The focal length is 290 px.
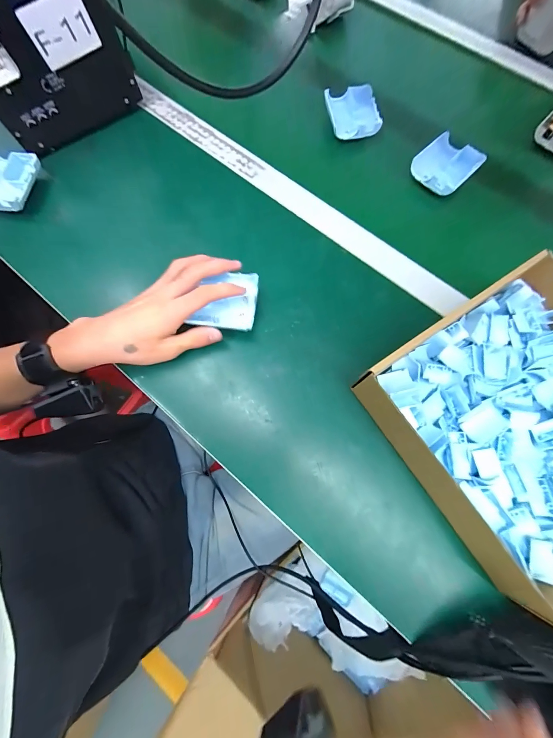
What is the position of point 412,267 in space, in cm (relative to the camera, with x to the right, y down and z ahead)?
(17.2, -12.8, 36.9)

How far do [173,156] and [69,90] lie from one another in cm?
13.5

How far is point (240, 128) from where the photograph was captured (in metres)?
0.658

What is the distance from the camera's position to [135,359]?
308 mm

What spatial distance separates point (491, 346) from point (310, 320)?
191mm

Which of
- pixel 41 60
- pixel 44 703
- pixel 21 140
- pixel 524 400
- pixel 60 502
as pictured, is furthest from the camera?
pixel 21 140

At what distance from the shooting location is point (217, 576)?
0.437 meters

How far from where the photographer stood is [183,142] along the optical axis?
1.397 feet

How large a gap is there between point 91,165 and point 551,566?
0.697 meters

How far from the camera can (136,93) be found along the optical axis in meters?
0.413

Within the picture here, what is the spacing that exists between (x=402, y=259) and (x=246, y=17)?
58.3 centimetres

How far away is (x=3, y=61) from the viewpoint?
343 millimetres

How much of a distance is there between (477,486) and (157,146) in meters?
0.584

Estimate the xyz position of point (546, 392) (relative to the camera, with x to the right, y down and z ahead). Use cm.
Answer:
(27.3, 2.4, 29.5)

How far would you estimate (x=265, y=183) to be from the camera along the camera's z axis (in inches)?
15.99

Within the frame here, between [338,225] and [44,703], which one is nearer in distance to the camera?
[44,703]

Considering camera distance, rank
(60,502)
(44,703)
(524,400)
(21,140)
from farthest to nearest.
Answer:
(21,140)
(524,400)
(60,502)
(44,703)

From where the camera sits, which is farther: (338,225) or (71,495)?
(338,225)

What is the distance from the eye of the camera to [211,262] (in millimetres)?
319

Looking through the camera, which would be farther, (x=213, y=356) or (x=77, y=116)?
(x=77, y=116)

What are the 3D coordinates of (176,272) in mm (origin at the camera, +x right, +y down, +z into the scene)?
(-109, -105, 315)

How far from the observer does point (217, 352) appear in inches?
13.56

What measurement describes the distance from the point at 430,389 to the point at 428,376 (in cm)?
1.4
